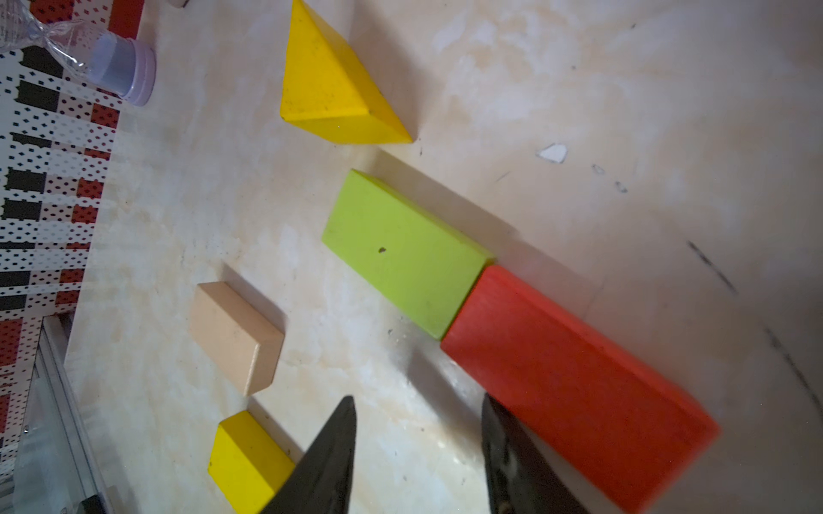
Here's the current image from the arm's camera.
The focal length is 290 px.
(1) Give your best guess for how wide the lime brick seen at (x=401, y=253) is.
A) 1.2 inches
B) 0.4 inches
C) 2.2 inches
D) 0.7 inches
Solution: A
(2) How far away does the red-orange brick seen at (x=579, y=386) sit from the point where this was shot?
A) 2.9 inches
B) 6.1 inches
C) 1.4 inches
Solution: A
